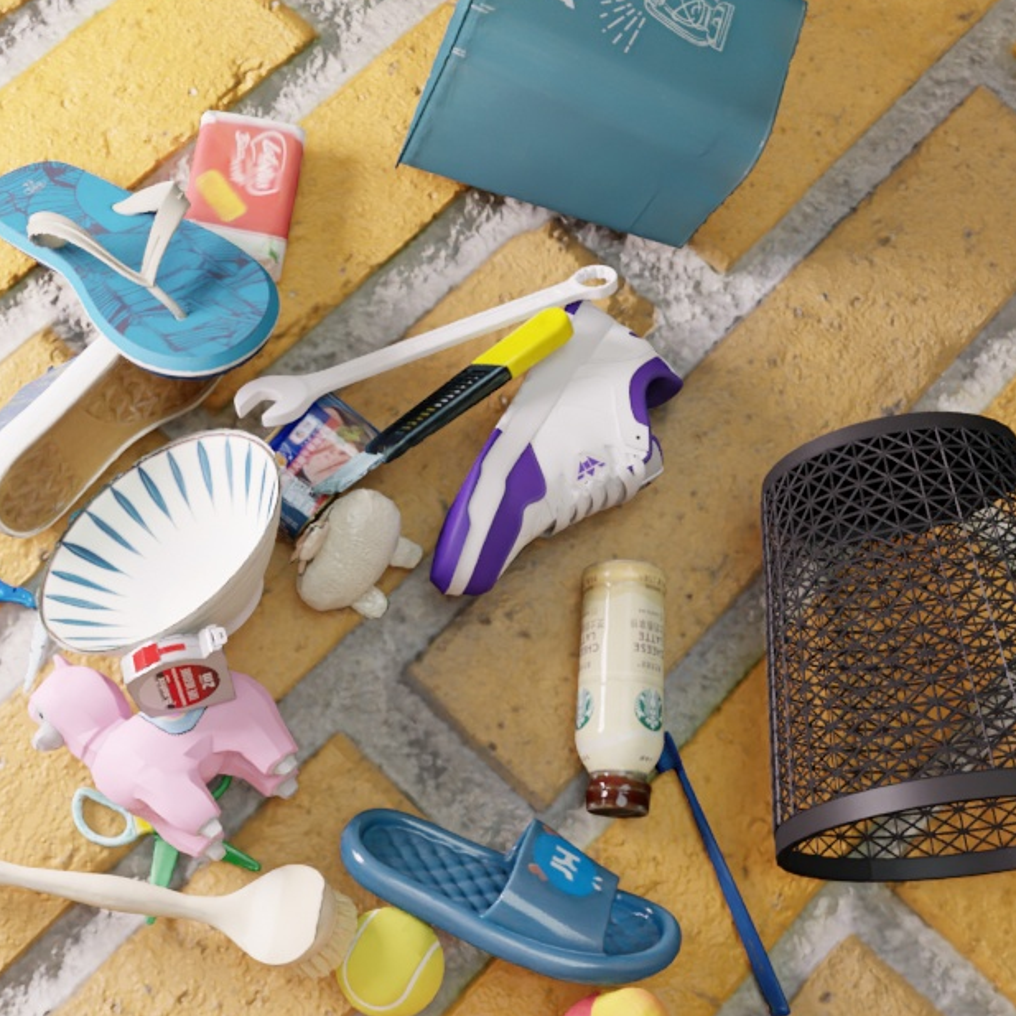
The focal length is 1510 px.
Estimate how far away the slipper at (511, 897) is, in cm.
90.8
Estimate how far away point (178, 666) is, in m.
0.867
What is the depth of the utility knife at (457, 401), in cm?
97.7
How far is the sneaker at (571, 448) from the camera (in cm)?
100.4
